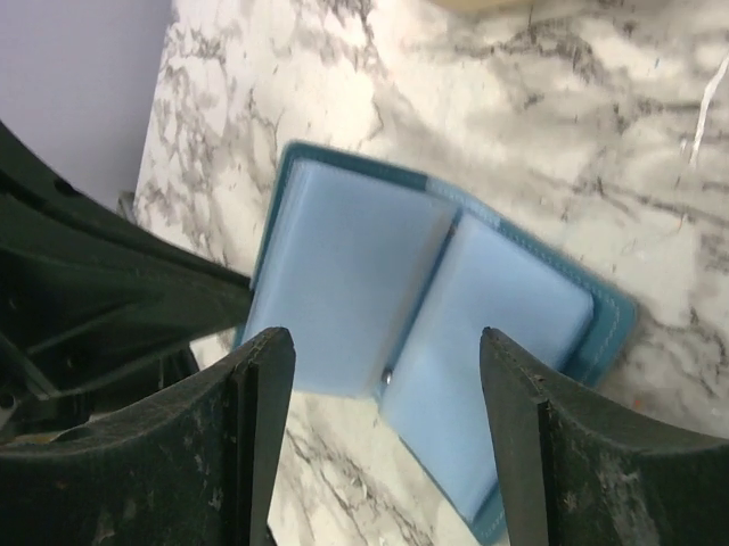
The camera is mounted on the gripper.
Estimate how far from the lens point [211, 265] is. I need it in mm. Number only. 194
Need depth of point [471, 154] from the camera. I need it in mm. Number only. 190
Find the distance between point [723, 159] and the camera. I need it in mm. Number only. 121
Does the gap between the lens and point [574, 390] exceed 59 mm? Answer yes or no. Yes.
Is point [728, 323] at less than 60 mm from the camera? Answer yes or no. No.
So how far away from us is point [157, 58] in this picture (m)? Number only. 0.58
